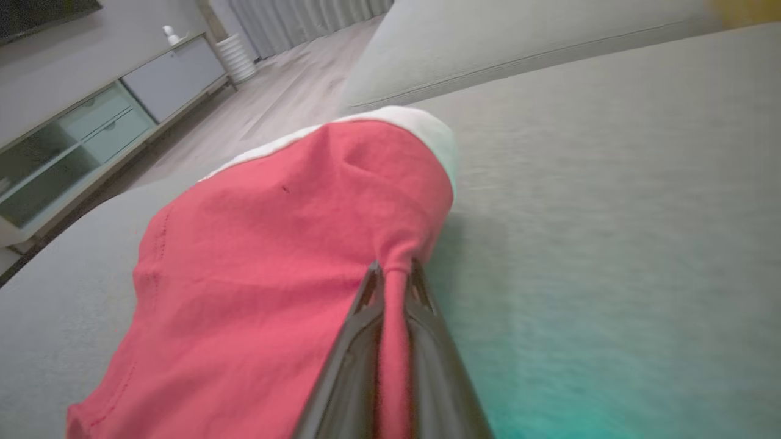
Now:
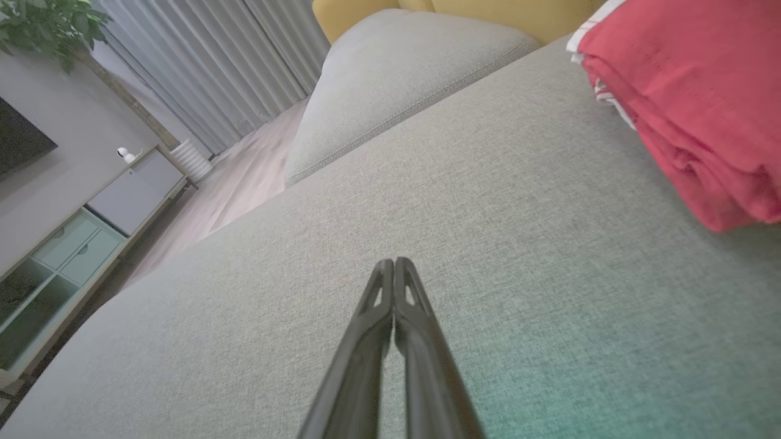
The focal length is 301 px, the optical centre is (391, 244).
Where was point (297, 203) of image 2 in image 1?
hidden
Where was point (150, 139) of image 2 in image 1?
[198, 24]
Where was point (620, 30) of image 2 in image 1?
out of view
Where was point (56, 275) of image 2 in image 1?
[80, 146]
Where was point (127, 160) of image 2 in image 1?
[170, 40]
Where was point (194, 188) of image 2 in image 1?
[233, 88]
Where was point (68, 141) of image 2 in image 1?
[114, 5]
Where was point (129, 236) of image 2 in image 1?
[159, 123]
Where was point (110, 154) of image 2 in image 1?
[154, 30]
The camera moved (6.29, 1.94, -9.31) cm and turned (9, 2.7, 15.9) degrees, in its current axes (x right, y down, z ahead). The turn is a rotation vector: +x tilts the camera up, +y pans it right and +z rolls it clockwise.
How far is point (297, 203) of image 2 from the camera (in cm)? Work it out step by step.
In image 1: hidden, so can't triangulate
Estimated depth: about 34.2 cm
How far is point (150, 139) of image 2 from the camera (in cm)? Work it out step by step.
In image 1: (198, 24)
Lens distortion: too large to triangulate
Estimated depth: about 279.9 cm
